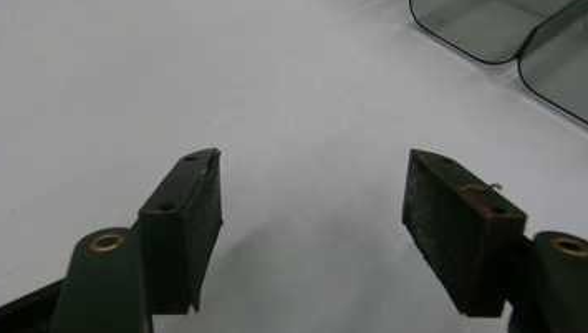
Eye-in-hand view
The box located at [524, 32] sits 0.151 meters from the camera.
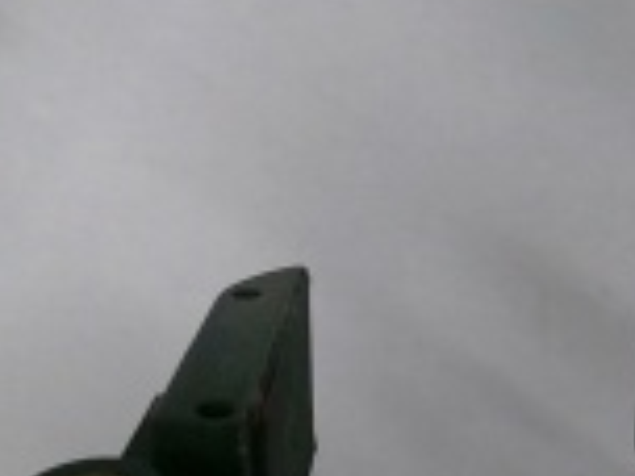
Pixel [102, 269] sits 0.161 meters from the camera.
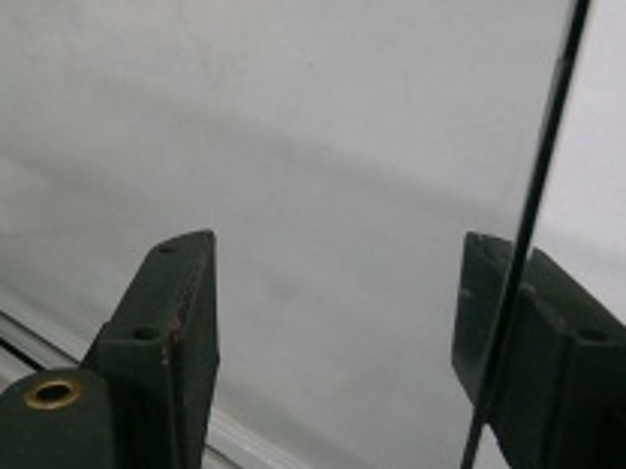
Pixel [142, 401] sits 0.064 meters from the camera.
